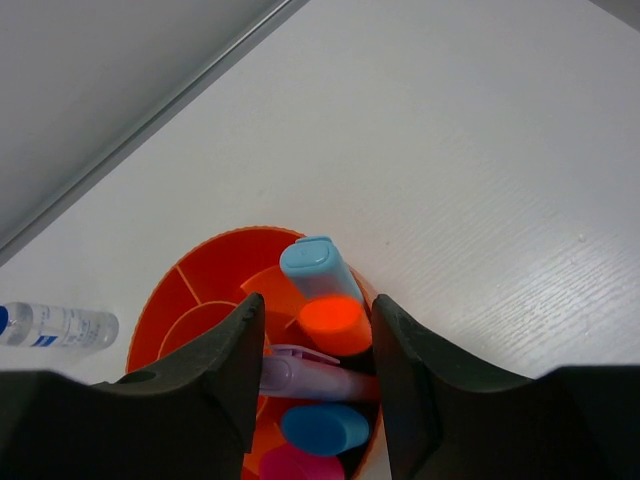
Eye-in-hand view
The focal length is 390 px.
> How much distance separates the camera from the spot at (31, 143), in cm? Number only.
41.1
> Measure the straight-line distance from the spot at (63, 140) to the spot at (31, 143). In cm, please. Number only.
2.9
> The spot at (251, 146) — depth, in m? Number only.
0.352
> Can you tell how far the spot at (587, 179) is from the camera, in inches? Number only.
9.9
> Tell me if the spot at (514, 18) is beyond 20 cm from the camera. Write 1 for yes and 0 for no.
1
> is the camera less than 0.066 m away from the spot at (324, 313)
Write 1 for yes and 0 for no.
0
